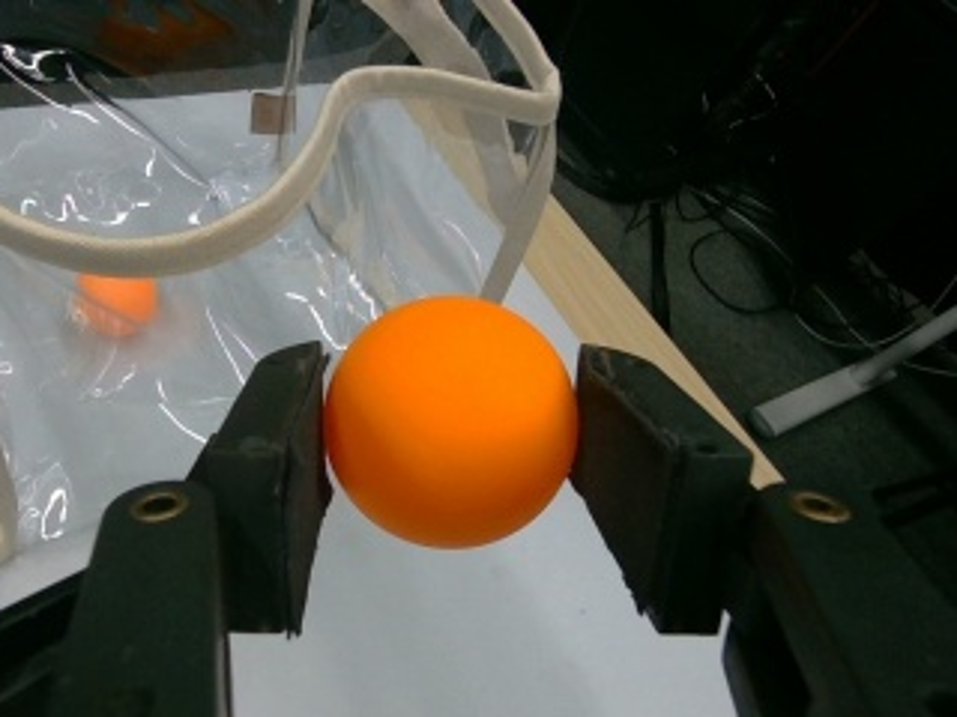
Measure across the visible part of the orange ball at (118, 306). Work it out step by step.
True size: about 4.2 cm
Opposite edges: (76, 304), (156, 309)
Size in the image = sqrt((156 - 76)^2 + (309 - 304)^2) = 80 px
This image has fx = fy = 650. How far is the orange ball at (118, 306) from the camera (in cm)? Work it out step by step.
Distance = focal length * true size / size in the image = 650 * 4.2 / 80 = 34.1 cm
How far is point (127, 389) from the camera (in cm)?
32.5
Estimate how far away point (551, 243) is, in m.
0.509
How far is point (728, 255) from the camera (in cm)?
164.4
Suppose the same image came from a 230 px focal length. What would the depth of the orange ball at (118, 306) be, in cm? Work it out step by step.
Distance = focal length * true size / size in the image = 230 * 4.2 / 80 = 12.1 cm
